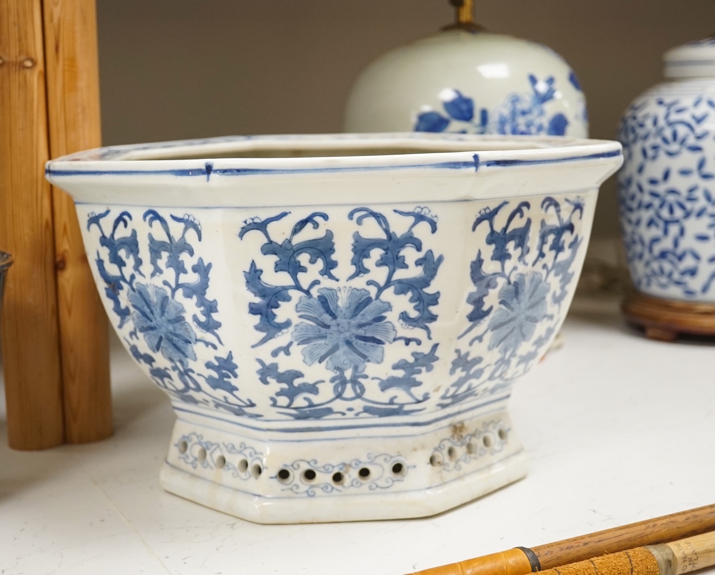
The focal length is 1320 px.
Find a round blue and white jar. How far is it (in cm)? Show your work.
Pixel: (468, 89)
Edge pixels: (352, 86), (582, 91)
Size in the image = √((582 - 352)² + (91 - 86)²) = 230 px
Physical size ≈ 21.5 cm
Depth = focal length × physical size / size in the image = 1320 × 21.5 / 230 = 123.4 cm
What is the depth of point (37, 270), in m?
1.023
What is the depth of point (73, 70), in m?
1.013
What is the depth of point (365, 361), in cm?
86.2
